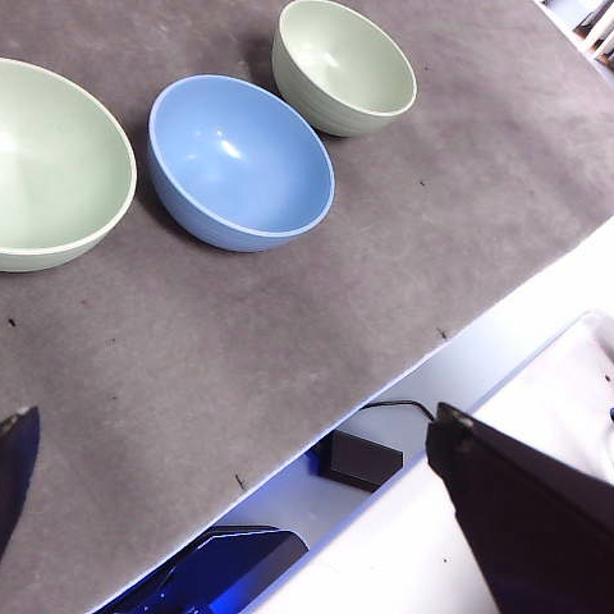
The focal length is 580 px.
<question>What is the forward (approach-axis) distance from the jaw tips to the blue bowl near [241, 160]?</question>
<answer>about 36.1 cm</answer>
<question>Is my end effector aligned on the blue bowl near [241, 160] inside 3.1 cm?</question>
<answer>yep</answer>
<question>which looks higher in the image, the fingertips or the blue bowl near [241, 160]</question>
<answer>the blue bowl near [241, 160]</answer>
